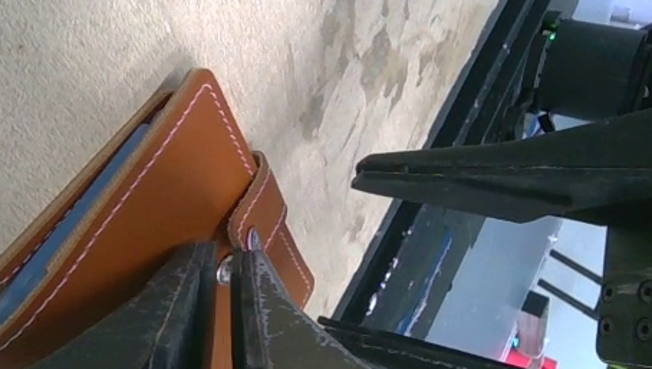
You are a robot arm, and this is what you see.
Between the spot at pixel (372,200) and the spot at pixel (437,273), what's closest to the camera?
Answer:
the spot at pixel (372,200)
The spot at pixel (454,45) is how far from the camera in centimeters?
Answer:
approximately 31.8 centimetres
What depth would a depth sensor at the camera report for the spot at pixel (414,65) in centimeters?
Answer:
approximately 27.8 centimetres
Is the spot at pixel (424,137) further back in the scene than the spot at pixel (375,181)?
Answer:
yes
From where this photo was taken, how far away is the spot at pixel (645,211) in centimeters?
Answer:
approximately 16.1 centimetres
Say how far the spot at pixel (414,65) is from the spot at pixel (454,45). In centimeters, please.
Answer:
approximately 5.0 centimetres
